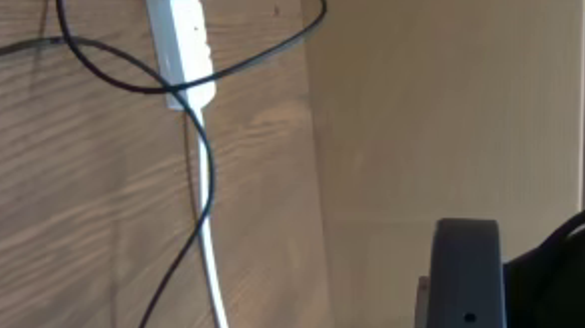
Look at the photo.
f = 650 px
The depth at the spot at [279, 255] is 90.7 centimetres.
Of the spot at [499, 65] and the spot at [107, 3], the more remote from the camera is the spot at [499, 65].
The camera's distance to the spot at [373, 301] comes out to 110.2 centimetres.
In the comparison between the spot at [547, 279] and the spot at [285, 107], the closer to the camera is the spot at [547, 279].
